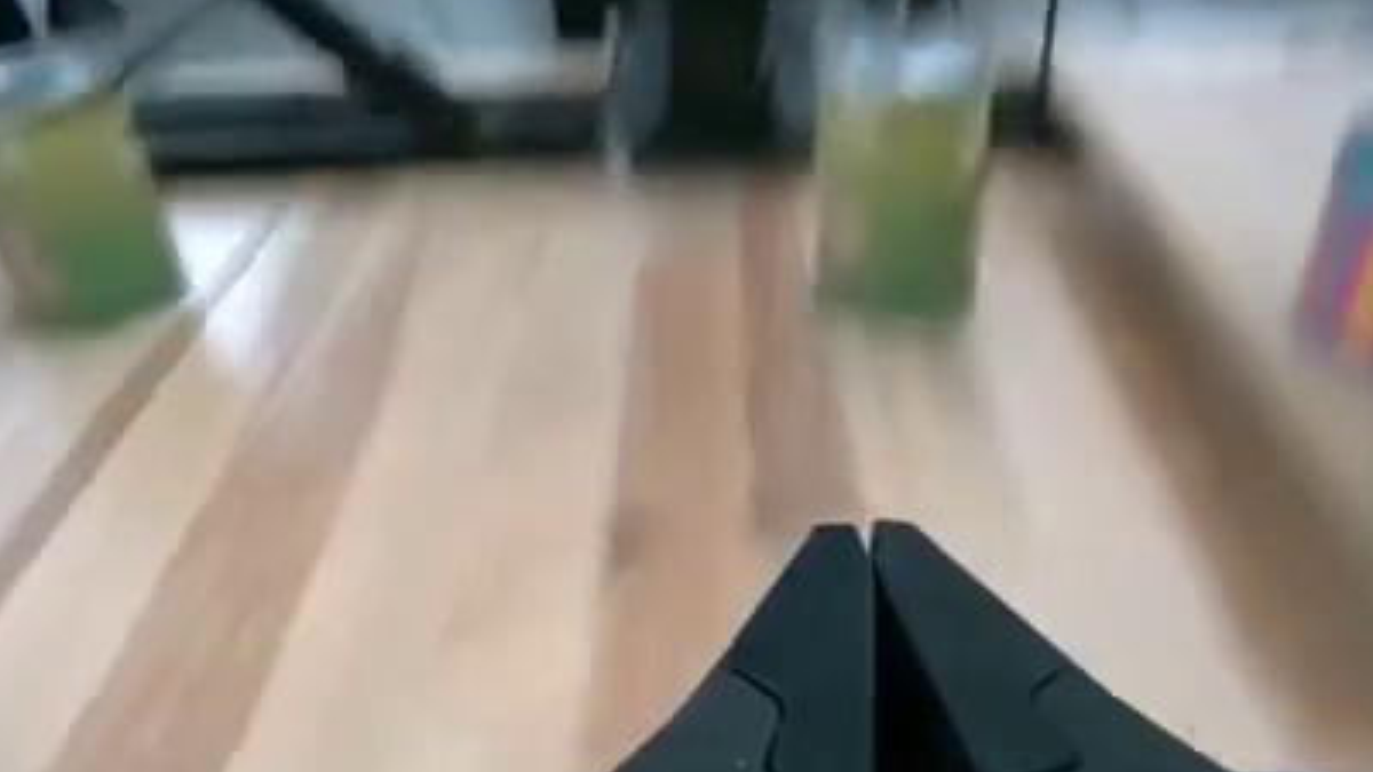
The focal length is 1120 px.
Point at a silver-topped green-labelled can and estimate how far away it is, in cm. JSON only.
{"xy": [29, 108], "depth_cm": 40.5}
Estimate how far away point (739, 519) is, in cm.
35.3
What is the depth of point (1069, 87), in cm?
52.5
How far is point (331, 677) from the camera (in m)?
0.31
